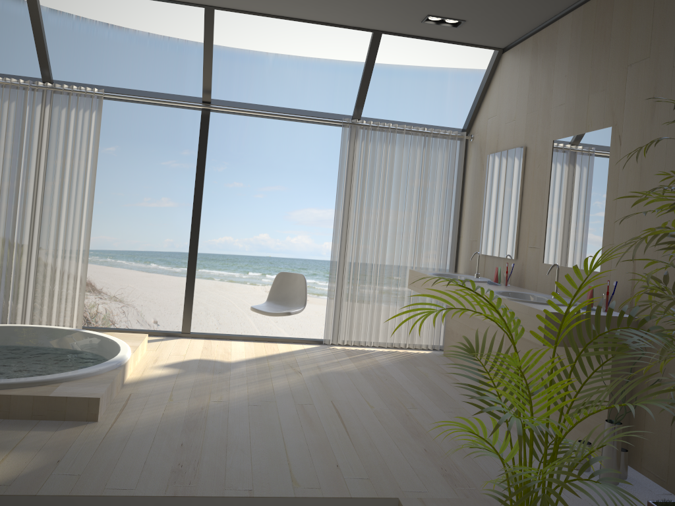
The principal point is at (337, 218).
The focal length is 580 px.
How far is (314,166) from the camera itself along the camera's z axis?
51.3 feet

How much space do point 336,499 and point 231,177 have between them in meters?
13.5

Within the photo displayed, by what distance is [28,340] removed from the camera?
4383mm

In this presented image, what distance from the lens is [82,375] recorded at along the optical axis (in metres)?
3.32

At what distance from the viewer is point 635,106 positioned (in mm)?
3252

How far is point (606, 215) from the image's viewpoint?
3427mm

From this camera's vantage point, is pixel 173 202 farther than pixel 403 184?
Yes

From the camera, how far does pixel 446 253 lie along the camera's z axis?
5493 millimetres

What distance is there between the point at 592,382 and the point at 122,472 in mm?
1916

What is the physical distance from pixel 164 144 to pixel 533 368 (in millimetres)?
12804

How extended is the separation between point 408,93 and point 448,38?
10.9m

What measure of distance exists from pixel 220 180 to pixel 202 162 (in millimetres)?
10285

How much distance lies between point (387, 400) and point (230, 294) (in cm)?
1202

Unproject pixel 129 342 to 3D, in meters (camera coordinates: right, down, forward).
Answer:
(-1.53, 0.92, 4.29)

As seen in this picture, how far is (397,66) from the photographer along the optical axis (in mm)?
15633

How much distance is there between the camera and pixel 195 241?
17.2 feet

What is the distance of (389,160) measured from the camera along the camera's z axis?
5.45 meters

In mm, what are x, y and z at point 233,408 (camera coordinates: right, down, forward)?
(-613, 1115, 3421)

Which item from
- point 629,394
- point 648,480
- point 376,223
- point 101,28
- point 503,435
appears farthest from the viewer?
point 101,28

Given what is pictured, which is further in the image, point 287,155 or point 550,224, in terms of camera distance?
point 287,155

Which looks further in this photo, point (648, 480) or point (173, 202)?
point (173, 202)

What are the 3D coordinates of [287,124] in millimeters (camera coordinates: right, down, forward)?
(-1330, -2509, 15596)

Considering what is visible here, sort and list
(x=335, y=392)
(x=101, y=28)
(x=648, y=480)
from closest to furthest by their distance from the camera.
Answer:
(x=648, y=480), (x=335, y=392), (x=101, y=28)
